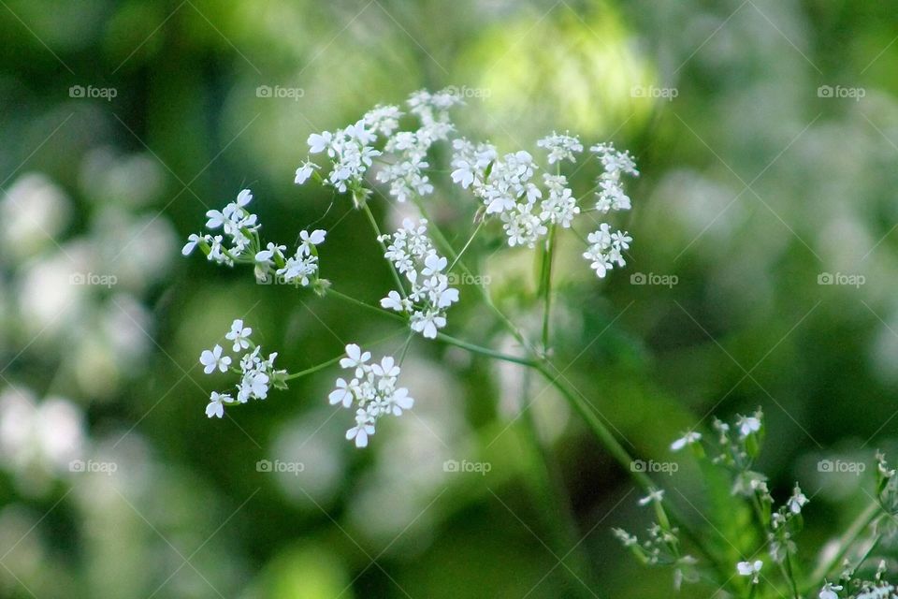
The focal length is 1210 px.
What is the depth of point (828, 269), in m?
0.219
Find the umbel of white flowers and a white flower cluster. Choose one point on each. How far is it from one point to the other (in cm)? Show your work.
Umbel of white flowers: pixel (411, 243), depth: about 15.4 cm
White flower cluster: pixel (397, 144), depth: about 16.1 cm
Gap in the image plane: about 1.4 cm
Depth gap = 16.1 - 15.4 = 0.7 cm
Distance = sqrt(gap in the image plane^2 + depth gap^2) = sqrt(1.4^2 + 0.7^2) = 1.6 cm
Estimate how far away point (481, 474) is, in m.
0.220
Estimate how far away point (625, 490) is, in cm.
21.8
